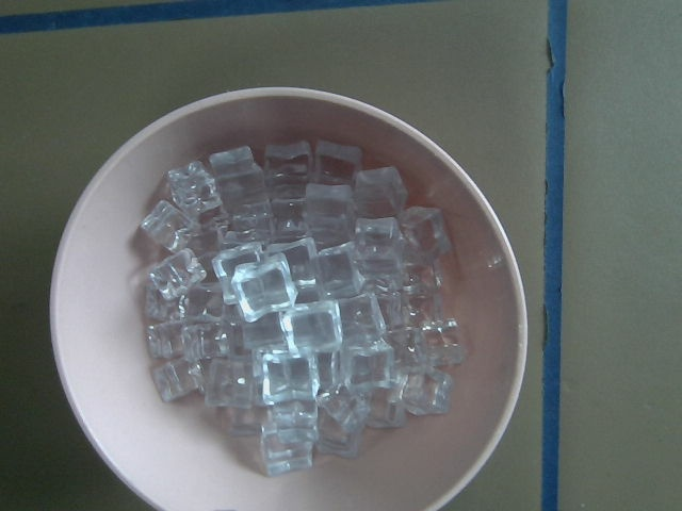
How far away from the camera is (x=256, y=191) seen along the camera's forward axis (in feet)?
0.806

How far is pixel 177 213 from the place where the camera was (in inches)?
9.72

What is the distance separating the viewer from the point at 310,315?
9.79 inches

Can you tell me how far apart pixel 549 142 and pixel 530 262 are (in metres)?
0.070

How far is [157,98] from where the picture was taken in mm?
294

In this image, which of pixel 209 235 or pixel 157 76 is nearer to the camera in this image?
pixel 209 235

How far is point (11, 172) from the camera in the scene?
30.8 cm

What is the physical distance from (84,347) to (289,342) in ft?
0.313

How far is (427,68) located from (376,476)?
22.2 centimetres

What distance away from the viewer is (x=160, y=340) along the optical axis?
264 millimetres

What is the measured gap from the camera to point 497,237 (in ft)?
0.635

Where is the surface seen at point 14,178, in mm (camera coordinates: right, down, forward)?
(-206, -48, 308)

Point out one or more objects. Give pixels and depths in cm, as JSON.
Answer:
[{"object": "ice", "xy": [293, 309], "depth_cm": 24.6}]

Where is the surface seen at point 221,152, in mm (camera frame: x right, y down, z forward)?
(-60, -50, 242)

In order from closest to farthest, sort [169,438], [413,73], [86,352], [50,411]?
[86,352] < [169,438] < [413,73] < [50,411]

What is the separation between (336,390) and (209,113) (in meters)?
0.148

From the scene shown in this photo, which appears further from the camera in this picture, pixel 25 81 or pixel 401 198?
pixel 25 81

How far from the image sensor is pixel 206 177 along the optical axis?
0.242 metres
